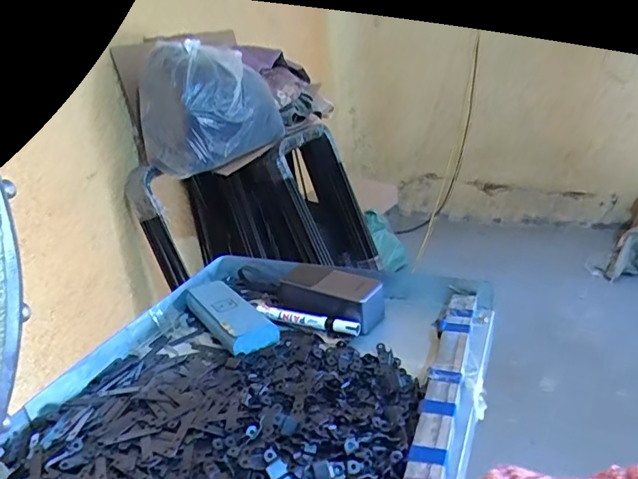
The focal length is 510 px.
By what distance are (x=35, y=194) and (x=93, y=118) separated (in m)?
0.257

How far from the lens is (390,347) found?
57.3 cm

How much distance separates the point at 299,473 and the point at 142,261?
1301 mm

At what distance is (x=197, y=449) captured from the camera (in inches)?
17.79

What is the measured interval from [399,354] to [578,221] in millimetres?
2348

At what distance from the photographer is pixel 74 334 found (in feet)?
4.695

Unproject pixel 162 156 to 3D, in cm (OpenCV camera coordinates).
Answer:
(-42.0, -22.3, 137.8)

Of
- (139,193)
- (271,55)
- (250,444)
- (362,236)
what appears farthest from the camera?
(362,236)

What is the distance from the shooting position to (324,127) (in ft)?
5.481

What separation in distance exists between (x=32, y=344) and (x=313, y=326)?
3.396ft

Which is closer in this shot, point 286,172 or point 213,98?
point 213,98

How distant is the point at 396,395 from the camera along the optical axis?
0.495 m

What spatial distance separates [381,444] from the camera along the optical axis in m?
0.435

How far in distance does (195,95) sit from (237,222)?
1.673 ft

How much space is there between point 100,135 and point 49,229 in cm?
28.9

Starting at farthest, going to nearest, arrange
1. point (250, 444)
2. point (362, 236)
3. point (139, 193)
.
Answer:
1. point (362, 236)
2. point (139, 193)
3. point (250, 444)

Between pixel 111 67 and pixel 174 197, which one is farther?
pixel 174 197

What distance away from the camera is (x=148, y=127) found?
1379mm

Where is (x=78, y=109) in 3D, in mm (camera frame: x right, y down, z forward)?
(-638, -344, 1362)

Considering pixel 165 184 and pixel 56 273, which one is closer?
pixel 56 273

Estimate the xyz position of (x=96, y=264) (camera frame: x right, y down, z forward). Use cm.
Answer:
(-64.1, 7.2, 147.6)

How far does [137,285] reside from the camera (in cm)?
160.4

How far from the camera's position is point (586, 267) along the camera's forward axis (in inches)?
85.49
